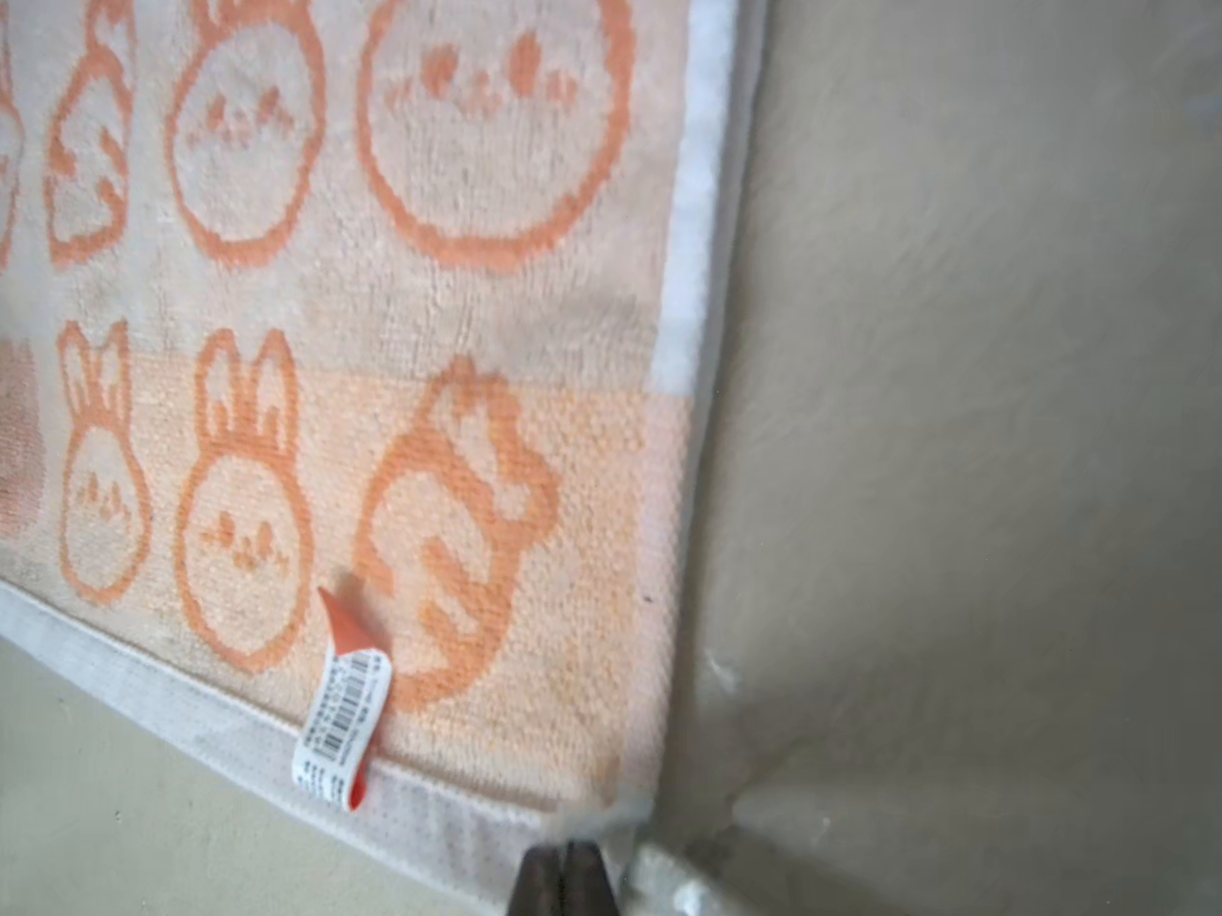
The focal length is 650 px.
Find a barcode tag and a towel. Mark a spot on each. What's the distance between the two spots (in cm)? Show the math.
Barcode tag: pixel (356, 677), depth ≈ 12.7 cm
Towel: pixel (331, 210), depth ≈ 11.7 cm
Offset in the image plane ≈ 8.2 cm
Depth offset = 12.7 − 11.7 = 1.0 cm
Straight-line distance = √(offset in the image plane² + depth offset²) = √(8.2² + 1.0²) = 8.3 cm
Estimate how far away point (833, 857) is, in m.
0.092
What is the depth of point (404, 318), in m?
0.112
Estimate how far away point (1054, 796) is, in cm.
7.7
